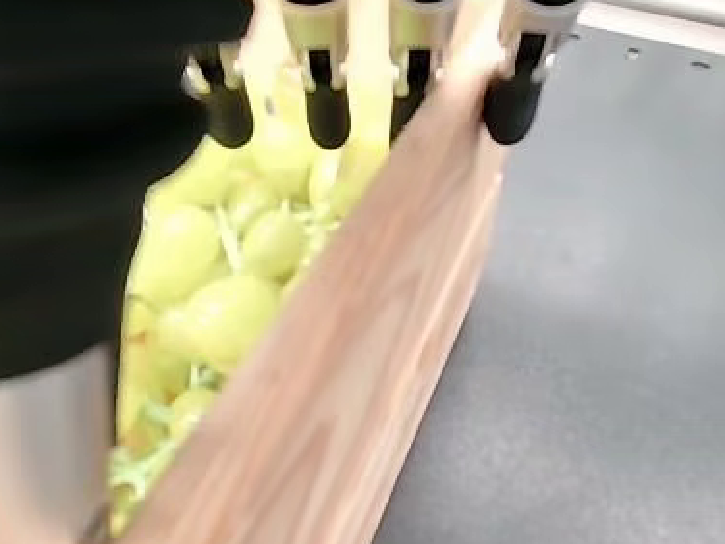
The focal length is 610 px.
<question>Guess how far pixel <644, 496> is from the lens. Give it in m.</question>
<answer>around 0.240 m</answer>
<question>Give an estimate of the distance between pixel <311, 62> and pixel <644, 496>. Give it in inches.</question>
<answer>around 8.1 in</answer>
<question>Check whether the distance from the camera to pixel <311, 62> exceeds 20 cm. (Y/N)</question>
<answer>N</answer>
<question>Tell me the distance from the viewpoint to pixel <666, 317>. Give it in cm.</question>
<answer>around 30.4 cm</answer>
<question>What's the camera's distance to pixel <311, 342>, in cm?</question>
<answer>around 10.2 cm</answer>
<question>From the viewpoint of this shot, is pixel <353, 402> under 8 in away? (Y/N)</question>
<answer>Y</answer>
